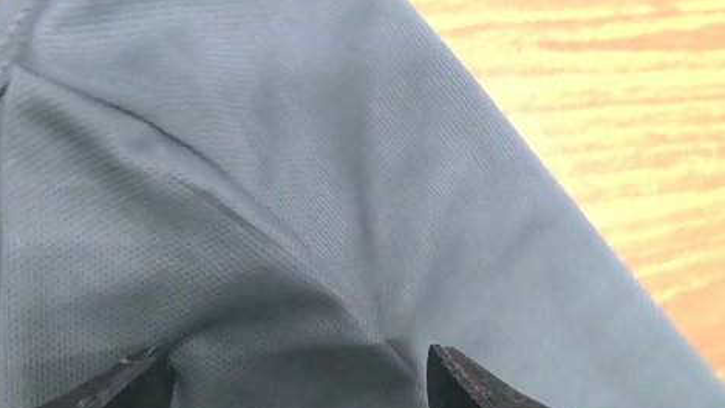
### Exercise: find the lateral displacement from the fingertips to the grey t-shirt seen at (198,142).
left: 0.024 metres

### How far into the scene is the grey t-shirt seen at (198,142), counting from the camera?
0.149 metres

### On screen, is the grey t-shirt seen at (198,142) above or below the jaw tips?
above

